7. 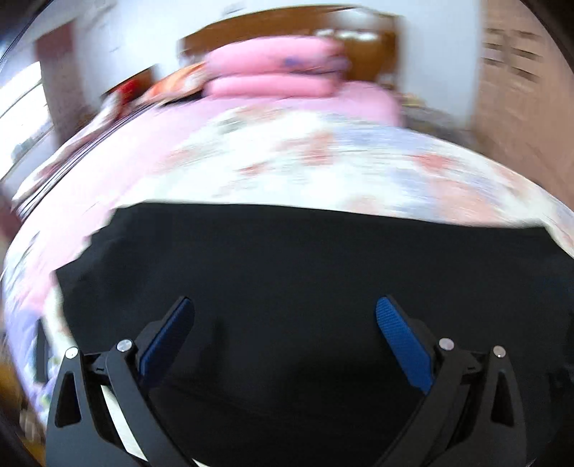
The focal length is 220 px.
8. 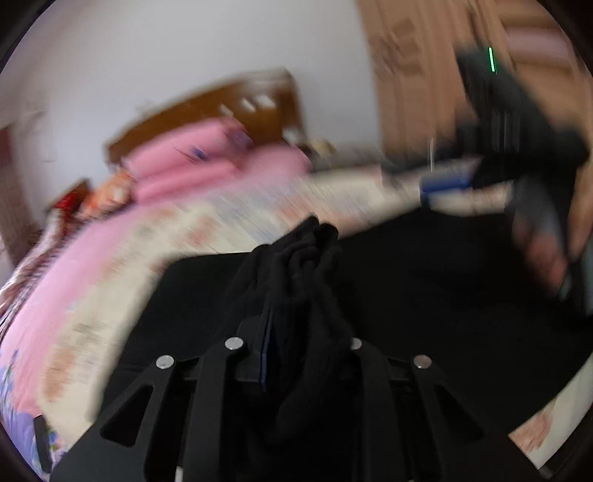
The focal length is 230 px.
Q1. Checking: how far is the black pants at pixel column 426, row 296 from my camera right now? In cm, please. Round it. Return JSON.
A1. {"estimate_cm": 19}

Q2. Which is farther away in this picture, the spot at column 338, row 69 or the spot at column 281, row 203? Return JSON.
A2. {"estimate": "spot at column 338, row 69"}

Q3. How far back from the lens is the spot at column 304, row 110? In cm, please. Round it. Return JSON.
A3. {"estimate_cm": 149}

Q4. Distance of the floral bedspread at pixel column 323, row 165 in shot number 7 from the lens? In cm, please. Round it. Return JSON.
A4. {"estimate_cm": 29}

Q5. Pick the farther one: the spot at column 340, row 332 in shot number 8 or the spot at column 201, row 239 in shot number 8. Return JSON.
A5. {"estimate": "spot at column 201, row 239 in shot number 8"}

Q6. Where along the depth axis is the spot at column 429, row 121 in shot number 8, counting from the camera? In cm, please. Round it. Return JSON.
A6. {"estimate_cm": 86}

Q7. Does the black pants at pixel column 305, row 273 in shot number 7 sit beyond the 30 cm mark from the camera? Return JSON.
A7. {"estimate": false}

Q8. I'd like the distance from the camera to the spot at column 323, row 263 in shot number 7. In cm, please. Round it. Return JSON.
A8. {"estimate_cm": 17}

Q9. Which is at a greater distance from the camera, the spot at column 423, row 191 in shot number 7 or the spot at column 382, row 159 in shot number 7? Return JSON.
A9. {"estimate": "spot at column 382, row 159 in shot number 7"}

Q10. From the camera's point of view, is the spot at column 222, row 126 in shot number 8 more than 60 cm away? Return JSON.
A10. {"estimate": true}

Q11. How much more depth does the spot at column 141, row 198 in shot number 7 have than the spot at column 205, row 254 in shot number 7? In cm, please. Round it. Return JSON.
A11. {"estimate_cm": 9}

